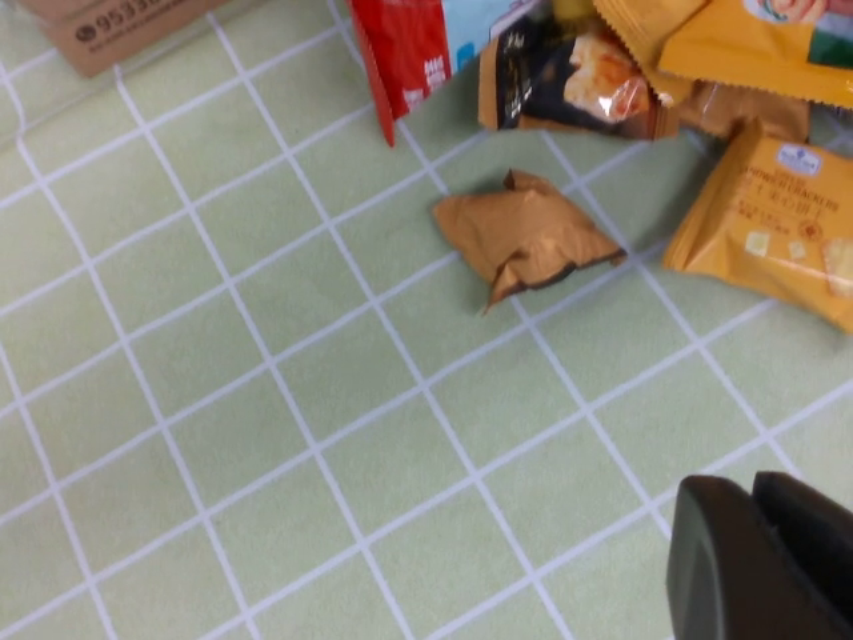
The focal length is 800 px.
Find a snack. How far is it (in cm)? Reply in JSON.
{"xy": [768, 226], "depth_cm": 28.9}
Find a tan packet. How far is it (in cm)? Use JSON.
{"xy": [644, 23], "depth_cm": 30.1}
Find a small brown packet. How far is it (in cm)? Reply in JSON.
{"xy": [523, 236], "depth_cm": 29.1}
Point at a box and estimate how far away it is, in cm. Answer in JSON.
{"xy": [96, 34], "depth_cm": 35.4}
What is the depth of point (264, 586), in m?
0.297
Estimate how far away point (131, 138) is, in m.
0.361
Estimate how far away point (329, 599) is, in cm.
29.3
